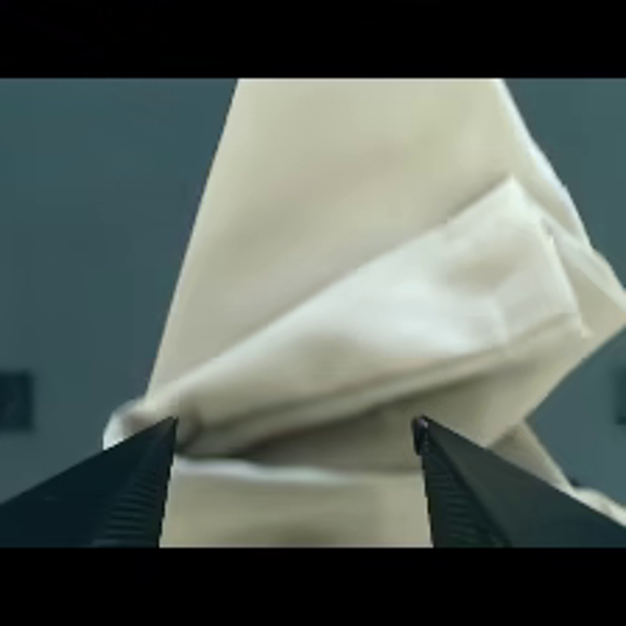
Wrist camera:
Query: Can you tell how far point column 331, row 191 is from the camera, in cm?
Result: 20.8 centimeters
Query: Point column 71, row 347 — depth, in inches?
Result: 8.4 inches
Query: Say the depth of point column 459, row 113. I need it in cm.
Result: 20.8 centimeters
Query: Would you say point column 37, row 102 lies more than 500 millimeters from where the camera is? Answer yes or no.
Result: No
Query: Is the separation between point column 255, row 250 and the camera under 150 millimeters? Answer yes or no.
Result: No
